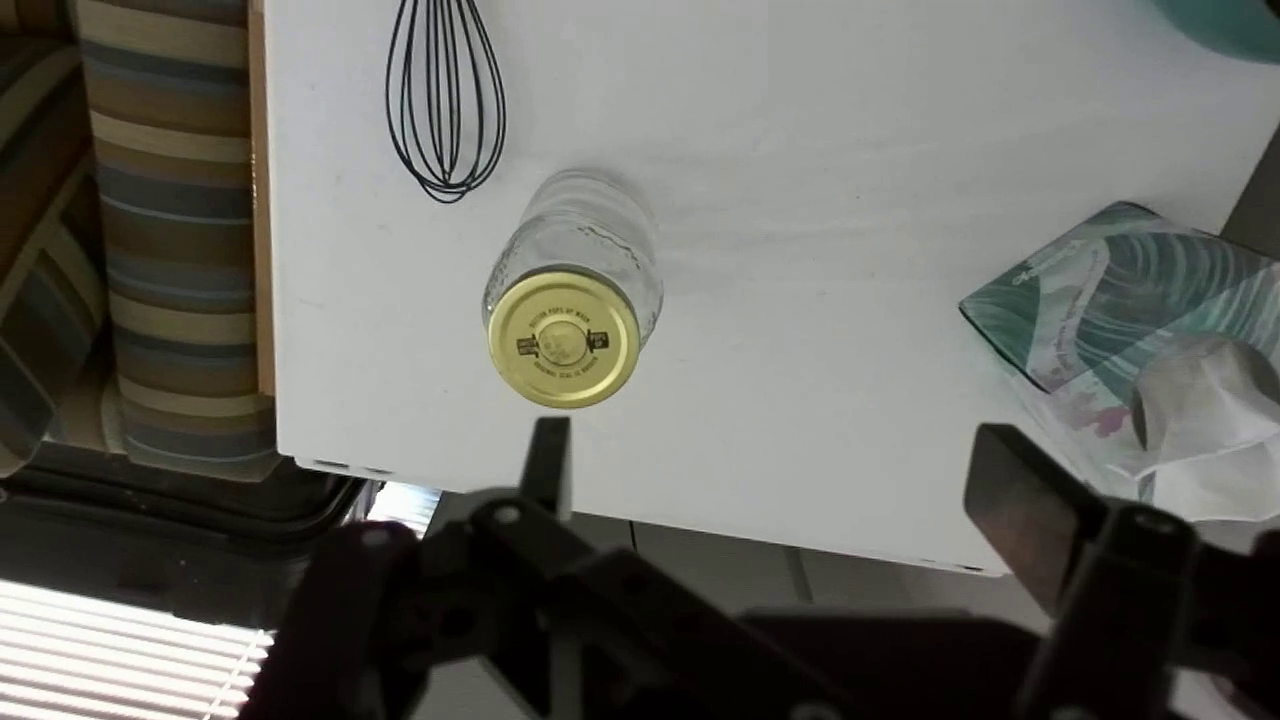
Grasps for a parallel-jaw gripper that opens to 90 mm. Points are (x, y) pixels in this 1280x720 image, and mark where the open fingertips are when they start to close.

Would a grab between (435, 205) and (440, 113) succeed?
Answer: Yes

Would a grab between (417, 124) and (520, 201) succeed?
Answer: No

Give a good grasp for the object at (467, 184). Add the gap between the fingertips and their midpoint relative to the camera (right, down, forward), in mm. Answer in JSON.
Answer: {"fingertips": [[444, 120], [448, 203]], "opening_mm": 50, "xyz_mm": [-120, -123, 449]}

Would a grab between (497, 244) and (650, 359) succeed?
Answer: Yes

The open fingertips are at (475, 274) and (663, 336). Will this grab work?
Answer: Yes

